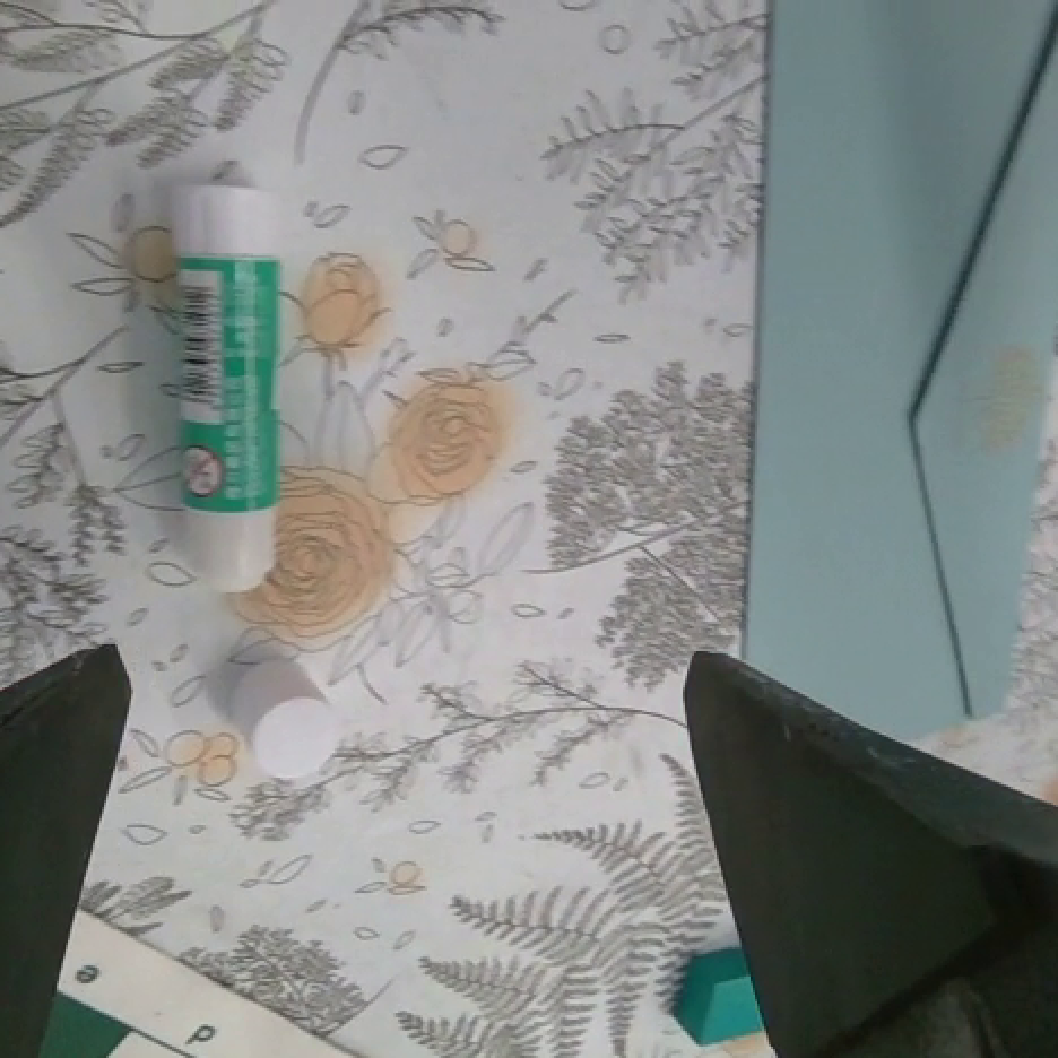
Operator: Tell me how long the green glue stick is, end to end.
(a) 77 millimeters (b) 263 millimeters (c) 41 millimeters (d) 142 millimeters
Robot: (a)
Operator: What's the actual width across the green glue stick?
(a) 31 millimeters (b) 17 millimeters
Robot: (b)
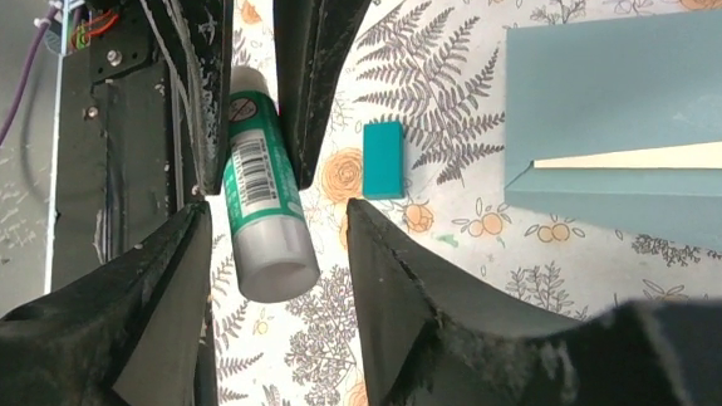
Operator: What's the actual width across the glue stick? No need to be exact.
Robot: 18 millimeters
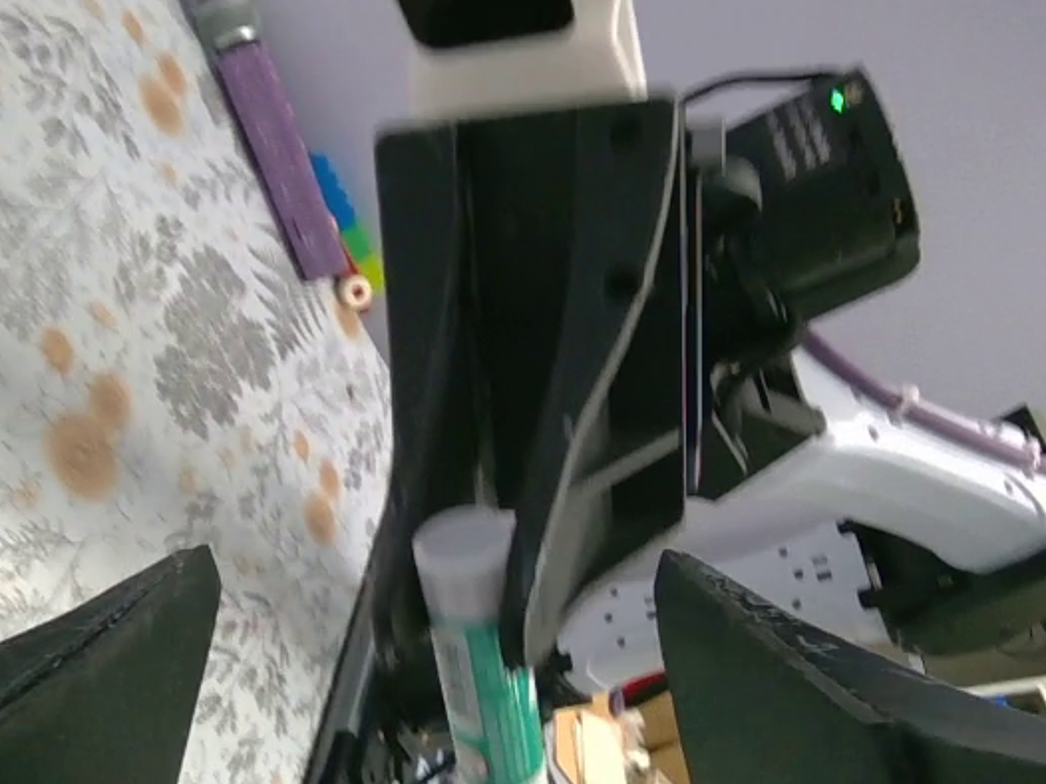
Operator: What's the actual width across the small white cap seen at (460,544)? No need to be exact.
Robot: 17 millimeters
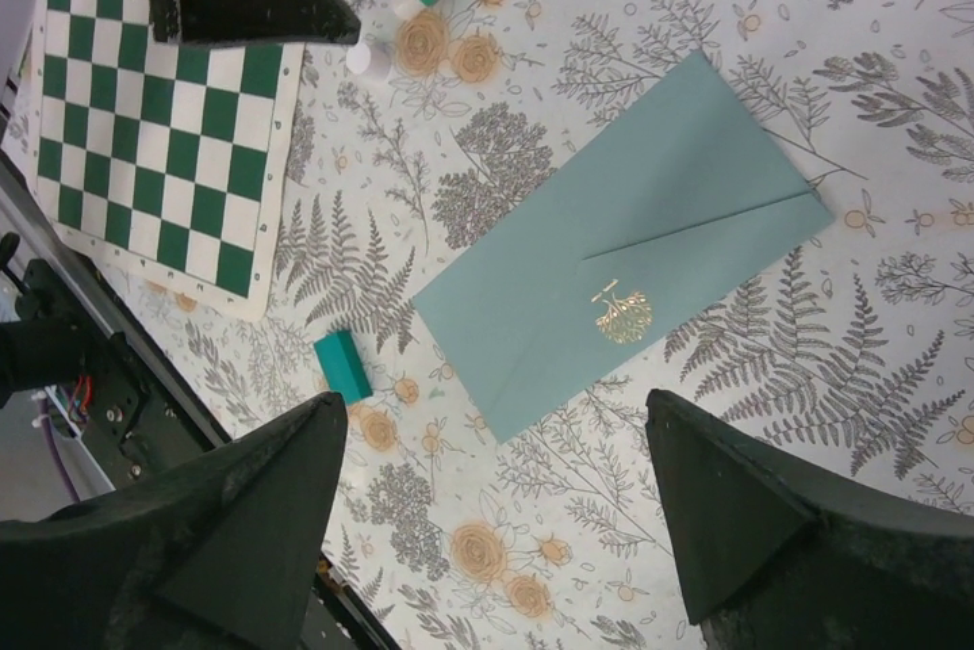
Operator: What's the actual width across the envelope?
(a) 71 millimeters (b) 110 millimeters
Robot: (b)
